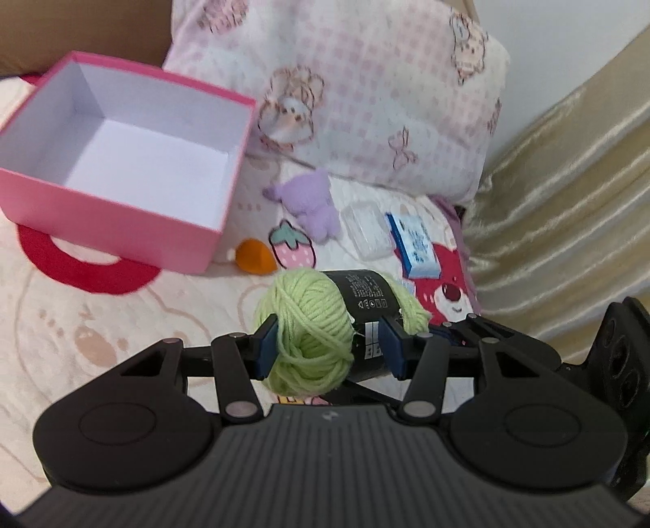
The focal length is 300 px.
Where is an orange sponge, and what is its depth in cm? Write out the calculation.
Position in the image: (254, 255)
Edge pixels: (245, 239), (261, 275)
Size in the image = √((261 − 245)² + (275 − 239)²) = 39 px
True size ≈ 4.6 cm
Depth = focal length × true size ÷ size in the image = 300 × 4.6 ÷ 39 = 35.4 cm
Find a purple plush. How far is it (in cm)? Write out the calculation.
Position in the image: (313, 207)
Edge pixels: (292, 177), (317, 243)
Size in the image = √((317 − 292)² + (243 − 177)²) = 71 px
True size ≈ 9.9 cm
Depth = focal length × true size ÷ size in the image = 300 × 9.9 ÷ 71 = 41.8 cm
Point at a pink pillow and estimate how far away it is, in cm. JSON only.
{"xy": [366, 94], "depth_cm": 43.4}
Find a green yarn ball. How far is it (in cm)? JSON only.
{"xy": [309, 325], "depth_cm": 13.1}
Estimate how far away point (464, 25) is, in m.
0.402
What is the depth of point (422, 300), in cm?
47.2
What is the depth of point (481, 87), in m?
0.467
